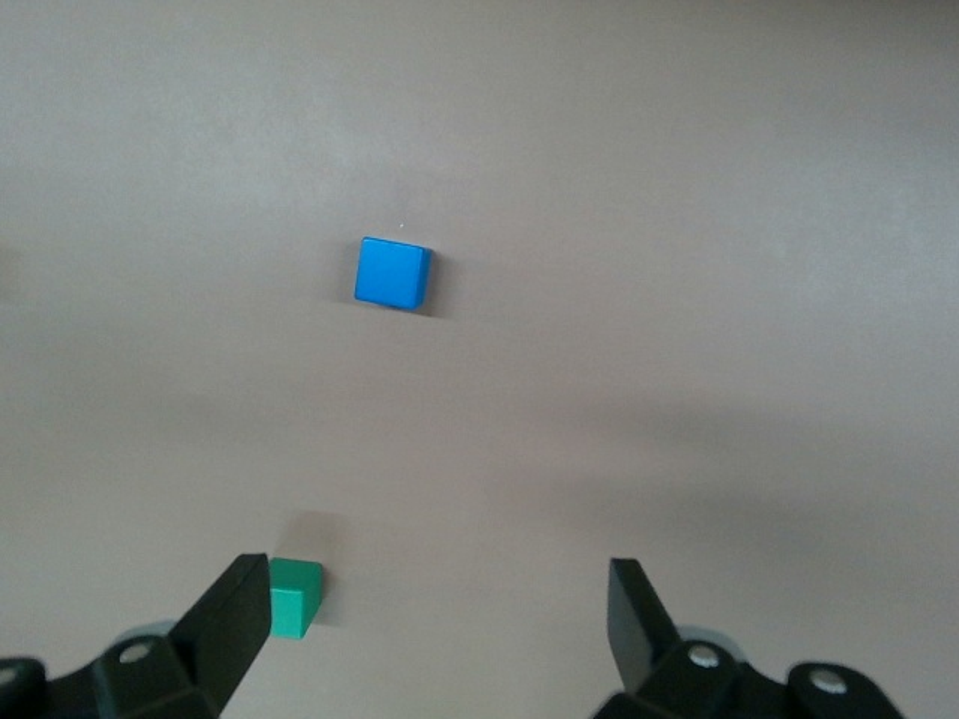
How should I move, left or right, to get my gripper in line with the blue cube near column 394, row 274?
left
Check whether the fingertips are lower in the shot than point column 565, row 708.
no
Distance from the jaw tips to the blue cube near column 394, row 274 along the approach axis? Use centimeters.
31.0 cm
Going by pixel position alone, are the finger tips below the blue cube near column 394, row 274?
yes
